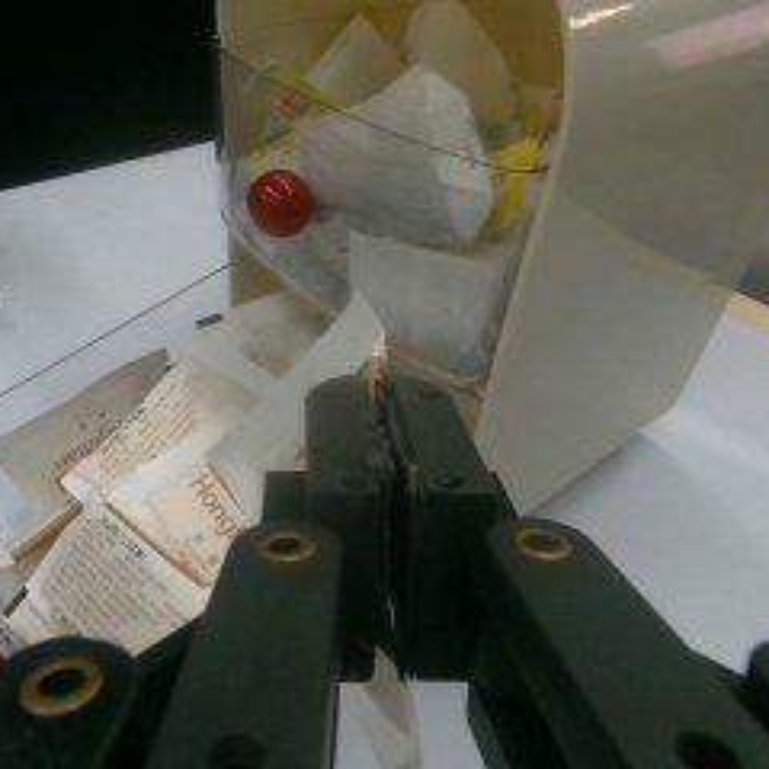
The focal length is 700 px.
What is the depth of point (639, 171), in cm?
16.2
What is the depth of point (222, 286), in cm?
26.0
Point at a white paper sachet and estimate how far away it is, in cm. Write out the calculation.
Position in the image: (389, 152)
Endpoints: (368, 103), (434, 242)
Size in the image = √((434 − 368)² + (242 − 103)²) = 154 px
Actual size ≈ 3.5 cm
Distance = focal length × actual size ÷ size in the image = 700 × 3.5 ÷ 154 = 15.9 cm
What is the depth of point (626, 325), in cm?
21.2
